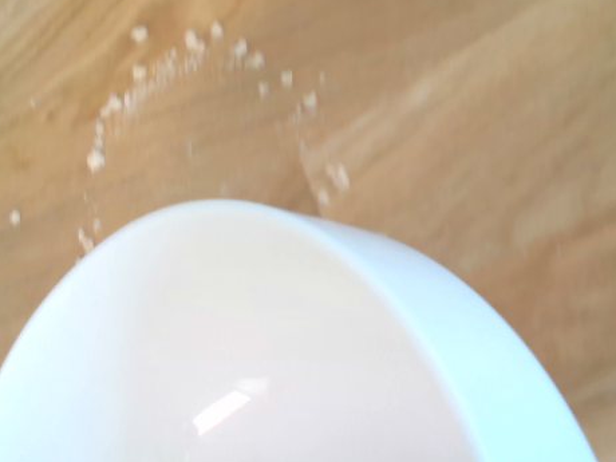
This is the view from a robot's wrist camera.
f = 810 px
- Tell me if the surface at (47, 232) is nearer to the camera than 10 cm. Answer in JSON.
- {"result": false}
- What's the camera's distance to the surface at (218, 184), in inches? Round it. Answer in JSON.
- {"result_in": 9}
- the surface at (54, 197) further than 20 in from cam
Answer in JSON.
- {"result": false}
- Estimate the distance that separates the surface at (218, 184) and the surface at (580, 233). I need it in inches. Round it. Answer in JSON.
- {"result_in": 4}
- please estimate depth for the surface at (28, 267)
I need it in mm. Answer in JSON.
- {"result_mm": 272}
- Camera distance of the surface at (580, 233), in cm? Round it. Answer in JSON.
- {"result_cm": 18}
